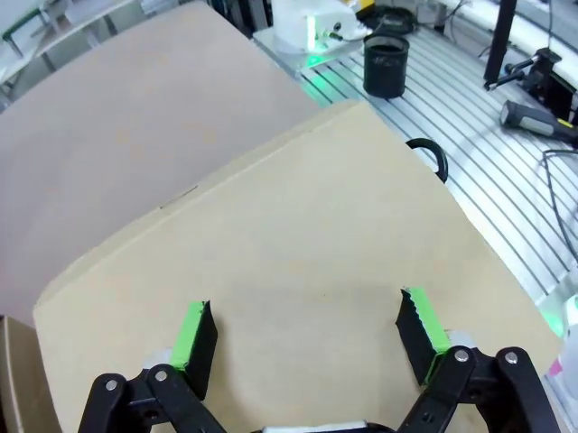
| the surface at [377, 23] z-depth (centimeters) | 65 |
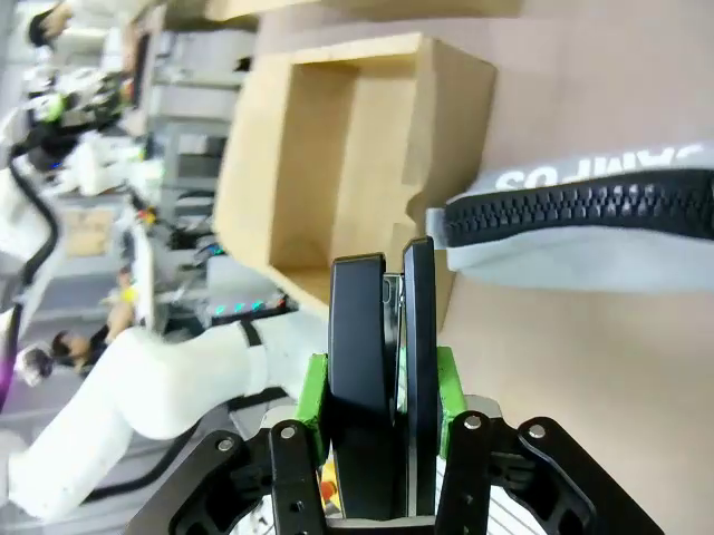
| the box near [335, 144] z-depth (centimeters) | 43 |
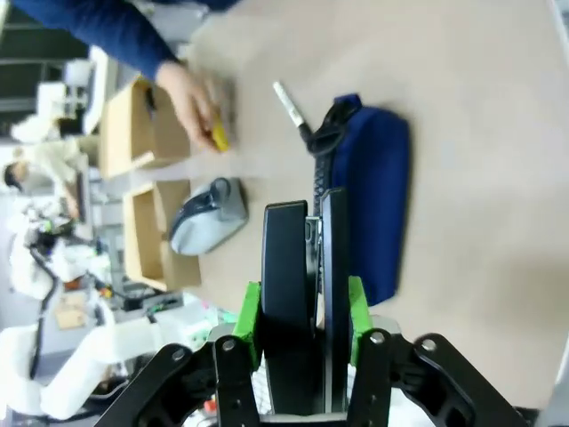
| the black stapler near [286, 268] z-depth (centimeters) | 13 |
